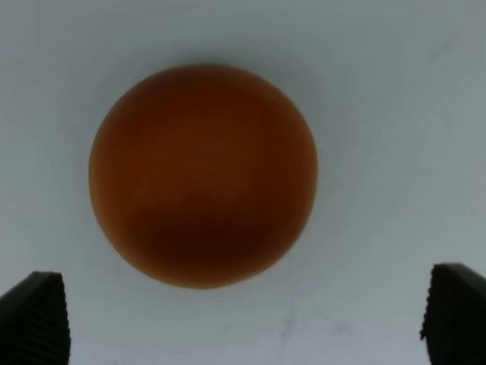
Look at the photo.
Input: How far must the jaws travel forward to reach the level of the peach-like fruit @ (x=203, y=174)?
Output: 1.8 centimetres
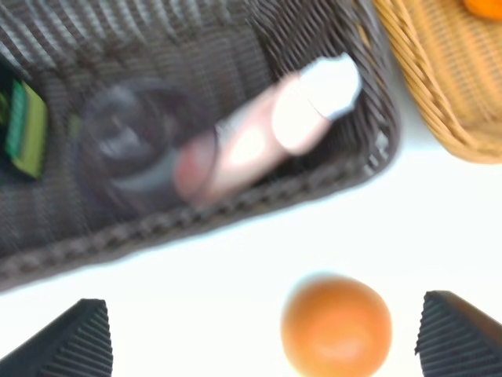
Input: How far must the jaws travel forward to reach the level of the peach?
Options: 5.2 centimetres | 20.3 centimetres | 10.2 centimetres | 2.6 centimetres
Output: 10.2 centimetres
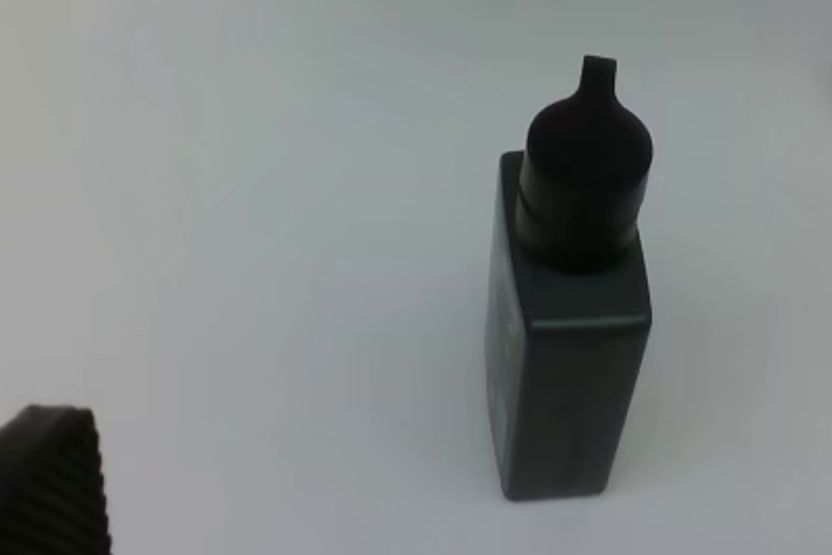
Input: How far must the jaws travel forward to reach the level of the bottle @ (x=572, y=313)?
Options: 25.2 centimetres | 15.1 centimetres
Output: 15.1 centimetres
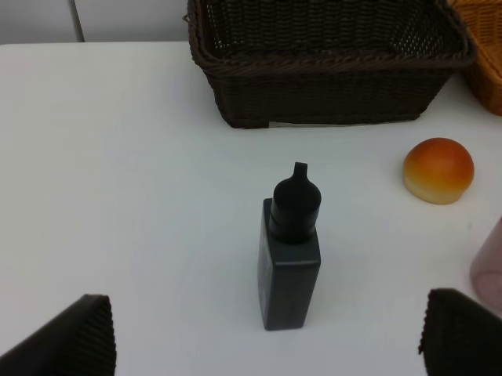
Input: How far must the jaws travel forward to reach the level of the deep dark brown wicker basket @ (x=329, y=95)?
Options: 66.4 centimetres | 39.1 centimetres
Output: 39.1 centimetres
